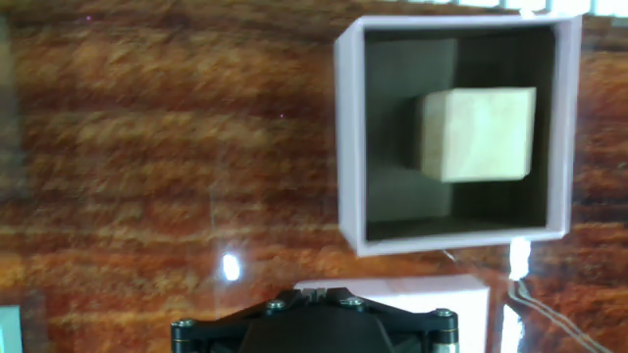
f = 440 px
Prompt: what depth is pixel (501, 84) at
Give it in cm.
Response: Approx. 35.8 centimeters

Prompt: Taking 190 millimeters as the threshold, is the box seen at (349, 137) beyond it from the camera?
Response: Yes

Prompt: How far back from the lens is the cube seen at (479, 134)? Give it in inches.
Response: Approx. 11.8 inches

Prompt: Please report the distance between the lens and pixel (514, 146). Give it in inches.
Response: Approx. 11.9 inches

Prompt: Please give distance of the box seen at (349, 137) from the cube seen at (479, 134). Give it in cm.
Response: Approx. 8.7 centimeters

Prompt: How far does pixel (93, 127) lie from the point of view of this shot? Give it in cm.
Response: Approx. 32.5 centimeters

